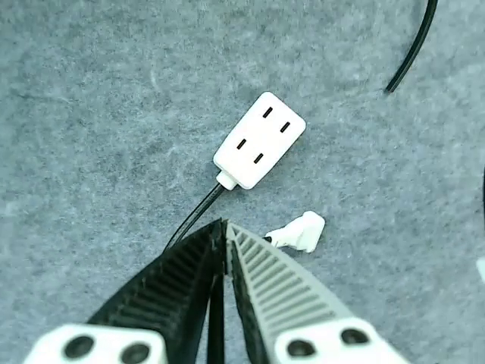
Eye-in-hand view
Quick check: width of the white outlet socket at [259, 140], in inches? The physical width of the white outlet socket at [259, 140] comes out to 1.2 inches.
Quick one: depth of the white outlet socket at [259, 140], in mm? From where the picture was taken, the white outlet socket at [259, 140] is about 186 millimeters away.
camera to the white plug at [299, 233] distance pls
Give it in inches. The range from the camera to the white plug at [299, 233] is 8.3 inches.
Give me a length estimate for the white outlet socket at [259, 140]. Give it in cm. The span of the white outlet socket at [259, 140] along its longest direction is 5.8 centimeters.
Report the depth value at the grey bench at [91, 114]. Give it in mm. Looking through the camera, the grey bench at [91, 114] is about 198 millimeters away.
